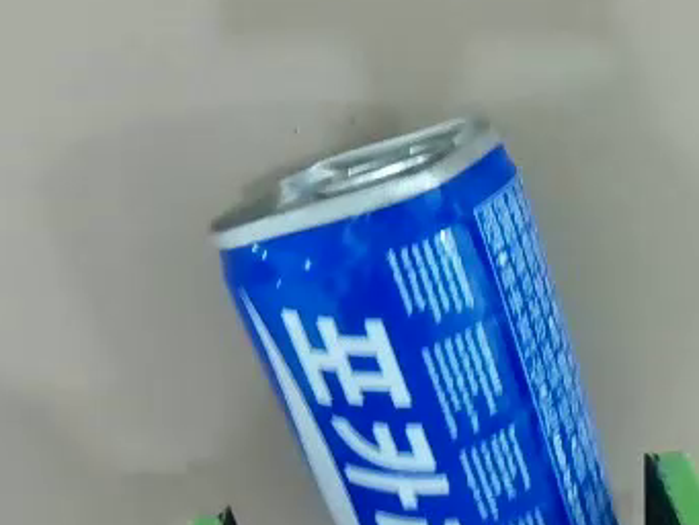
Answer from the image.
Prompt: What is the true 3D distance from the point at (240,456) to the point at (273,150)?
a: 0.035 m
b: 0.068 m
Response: b

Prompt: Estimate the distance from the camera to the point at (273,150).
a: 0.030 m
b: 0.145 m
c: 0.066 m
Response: b

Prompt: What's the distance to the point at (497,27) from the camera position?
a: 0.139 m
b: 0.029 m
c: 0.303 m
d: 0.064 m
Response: a

